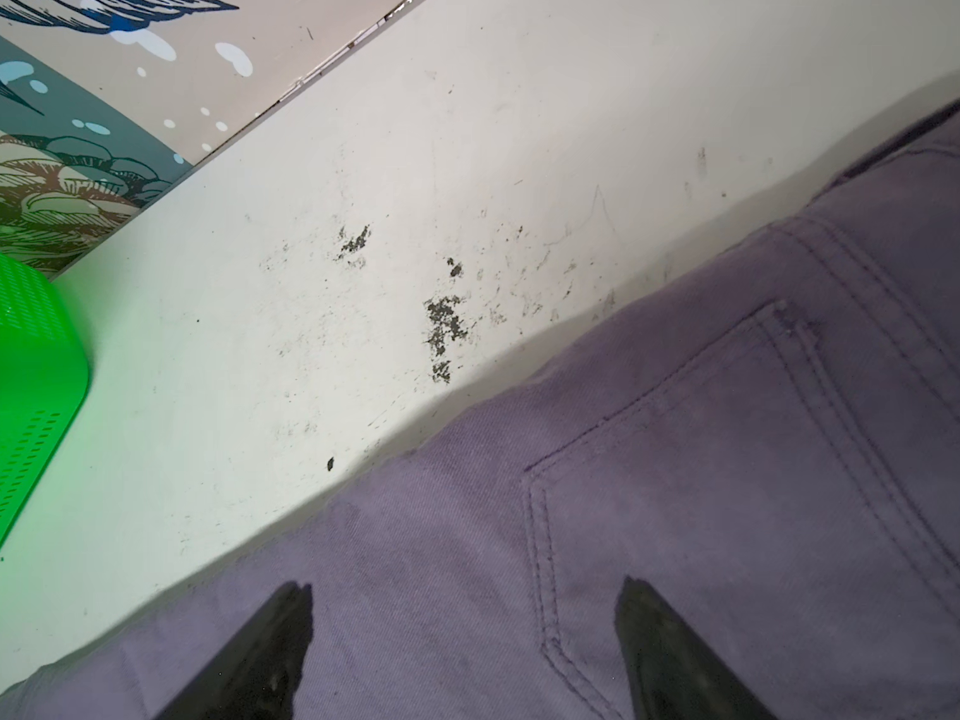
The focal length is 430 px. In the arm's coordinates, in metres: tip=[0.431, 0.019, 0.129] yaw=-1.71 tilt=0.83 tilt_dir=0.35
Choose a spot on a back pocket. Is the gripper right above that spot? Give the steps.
Back pocket: at (747, 477)
Going straight down, the gripper lands at: (564, 541)
Gap right in the image ≈ 0.066 m
Gap up in the image ≈ 0.023 m
Image right, in the arm's axes = (cos(yaw), sin(yaw)) = (cos(-1.71), sin(-1.71)) = (-0.139, -0.990)
Image up, in the arm's axes = (-sin(yaw), cos(yaw)) = (0.990, -0.139)
Move = gap right * image right + gap up * image up = 0.066 * (-0.139, -0.990) + 0.023 * (0.990, -0.139) = (0.014, -0.069) m
New position = tip + move = (0.431, 0.019) + (0.014, -0.069) = (0.445, -0.050) m
Distance to move = sqrt(0.014^2 + (-0.069)^2) = 0.070 m
Lined up (within 0.02 m)? 0.070 >= 0.02, so no
